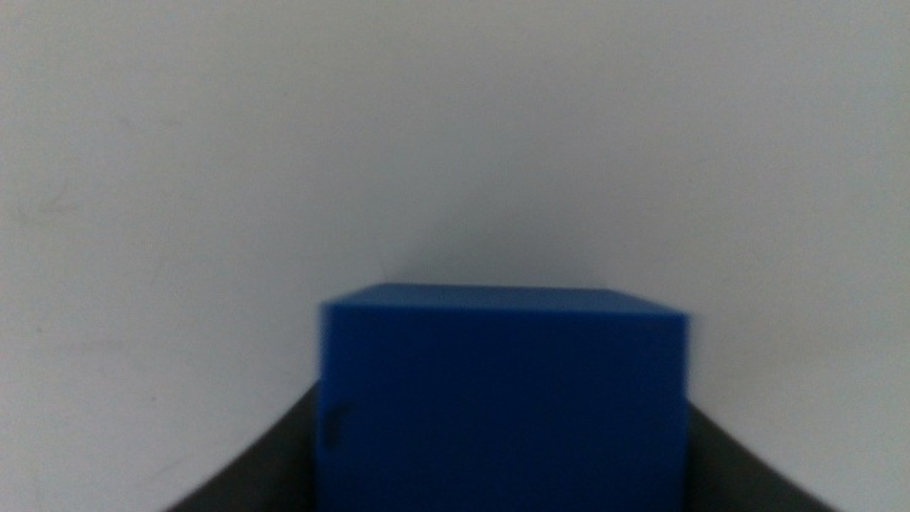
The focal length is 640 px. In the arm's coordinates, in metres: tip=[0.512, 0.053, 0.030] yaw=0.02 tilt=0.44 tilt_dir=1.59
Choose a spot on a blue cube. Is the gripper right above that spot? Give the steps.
Blue cube: at (504, 390)
Spot straight below the gripper: (485, 432)
Offset right in the image ≈ 0.001 m
Offset up in the image ≈ 0.011 m
Image right, in the arm's axes = (cos(yaw), sin(yaw)) = (cos(0.02), sin(0.02)) = (1.000, 0.020)
Image up, in the arm's axes = (-sin(yaw), cos(yaw)) = (-0.020, 1.000)
Move = offset right × image right + offset up × image up = 0.001 × (1.000, 0.020) + 0.011 × (-0.020, 1.000) = (0.001, 0.011) m
New position = tip + move = (0.512, 0.053) + (0.001, 0.011) = (0.513, 0.064) m
Length of the move = √(0.001² + 0.011²) = 0.011 m
Lined up (within 0.02 m)? 0.011 < 0.02, so yes
